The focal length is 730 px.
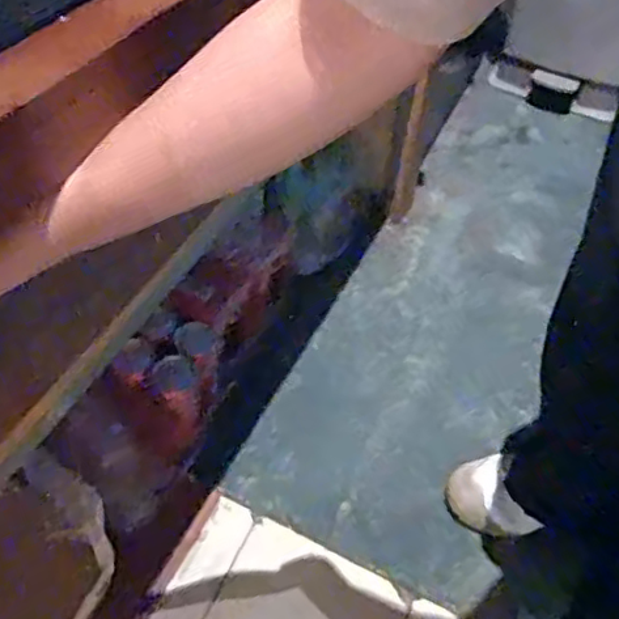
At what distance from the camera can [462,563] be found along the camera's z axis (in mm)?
920

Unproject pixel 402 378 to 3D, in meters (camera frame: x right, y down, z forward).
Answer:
(0.134, 0.092, 1.090)

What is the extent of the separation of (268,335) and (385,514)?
11.55 inches

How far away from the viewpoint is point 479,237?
127.8cm

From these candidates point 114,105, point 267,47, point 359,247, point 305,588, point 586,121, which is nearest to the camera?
point 267,47

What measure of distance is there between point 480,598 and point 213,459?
1.147 ft

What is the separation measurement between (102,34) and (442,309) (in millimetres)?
870

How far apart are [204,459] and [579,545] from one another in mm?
457

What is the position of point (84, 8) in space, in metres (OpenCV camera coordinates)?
(-0.132, -0.177, 0.399)

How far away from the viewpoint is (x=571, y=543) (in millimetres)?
918

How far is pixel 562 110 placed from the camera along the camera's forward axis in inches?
58.66

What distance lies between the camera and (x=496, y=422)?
105.0 cm

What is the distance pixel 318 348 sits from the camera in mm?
1105

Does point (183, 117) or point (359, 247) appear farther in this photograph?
point (359, 247)

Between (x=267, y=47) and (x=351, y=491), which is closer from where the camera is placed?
(x=267, y=47)

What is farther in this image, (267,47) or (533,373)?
(533,373)

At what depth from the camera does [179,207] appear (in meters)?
0.414

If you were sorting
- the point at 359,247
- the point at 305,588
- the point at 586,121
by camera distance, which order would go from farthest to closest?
1. the point at 586,121
2. the point at 359,247
3. the point at 305,588

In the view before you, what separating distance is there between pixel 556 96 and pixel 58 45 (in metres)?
1.317

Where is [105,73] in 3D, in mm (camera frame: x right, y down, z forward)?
(-112, -129, 379)

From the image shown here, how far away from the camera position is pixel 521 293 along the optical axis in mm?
1197

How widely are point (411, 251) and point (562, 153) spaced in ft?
1.455

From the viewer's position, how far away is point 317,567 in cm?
91.3
